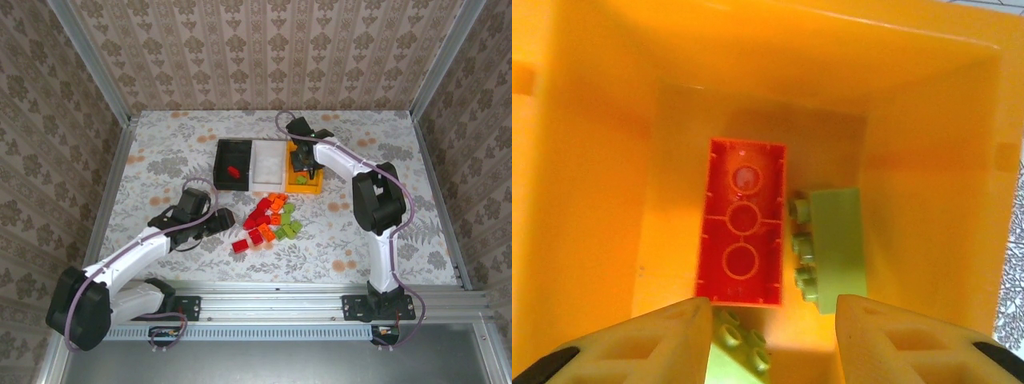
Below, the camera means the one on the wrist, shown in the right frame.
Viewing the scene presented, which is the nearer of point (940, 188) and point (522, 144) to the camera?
point (522, 144)

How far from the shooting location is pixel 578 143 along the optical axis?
0.078 metres

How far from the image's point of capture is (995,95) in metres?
0.076

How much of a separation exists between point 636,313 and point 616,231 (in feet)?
0.169

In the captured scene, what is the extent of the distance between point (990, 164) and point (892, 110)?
2.06 inches

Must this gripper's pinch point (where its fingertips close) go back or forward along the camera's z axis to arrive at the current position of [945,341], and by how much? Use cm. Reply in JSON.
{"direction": "back", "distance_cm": 2.9}

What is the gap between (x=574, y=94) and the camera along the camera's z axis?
73 mm

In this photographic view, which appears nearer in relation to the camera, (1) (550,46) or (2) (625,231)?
(1) (550,46)

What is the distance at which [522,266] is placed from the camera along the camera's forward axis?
6.5 cm

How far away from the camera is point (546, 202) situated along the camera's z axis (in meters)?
0.069

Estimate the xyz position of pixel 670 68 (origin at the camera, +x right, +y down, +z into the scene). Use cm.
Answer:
(-3.8, -4.7, 11.9)

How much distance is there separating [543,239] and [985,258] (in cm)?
10.6

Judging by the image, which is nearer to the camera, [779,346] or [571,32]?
[571,32]

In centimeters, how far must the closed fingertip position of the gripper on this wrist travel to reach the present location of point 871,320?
3.1

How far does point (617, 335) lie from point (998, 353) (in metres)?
0.078

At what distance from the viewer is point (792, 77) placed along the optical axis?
111 mm

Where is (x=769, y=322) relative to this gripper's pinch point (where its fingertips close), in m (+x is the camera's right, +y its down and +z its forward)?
(-0.001, 0.026, 0.055)

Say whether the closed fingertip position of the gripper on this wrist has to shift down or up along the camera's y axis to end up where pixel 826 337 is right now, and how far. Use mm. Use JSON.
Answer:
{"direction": "down", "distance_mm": 35}

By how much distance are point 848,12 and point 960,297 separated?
0.075m

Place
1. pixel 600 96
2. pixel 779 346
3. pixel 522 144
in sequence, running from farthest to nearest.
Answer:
pixel 779 346, pixel 600 96, pixel 522 144

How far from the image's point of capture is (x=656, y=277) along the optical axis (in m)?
0.142

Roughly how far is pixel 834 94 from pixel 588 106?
8.6 cm

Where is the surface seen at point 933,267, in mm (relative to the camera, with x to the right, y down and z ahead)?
(47, 22, 90)

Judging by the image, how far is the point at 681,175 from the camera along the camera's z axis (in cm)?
14.1

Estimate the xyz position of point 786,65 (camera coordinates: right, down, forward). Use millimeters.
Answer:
(5, -41, 102)

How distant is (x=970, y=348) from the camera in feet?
0.200

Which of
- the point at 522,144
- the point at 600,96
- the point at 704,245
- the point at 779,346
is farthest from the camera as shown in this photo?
the point at 779,346
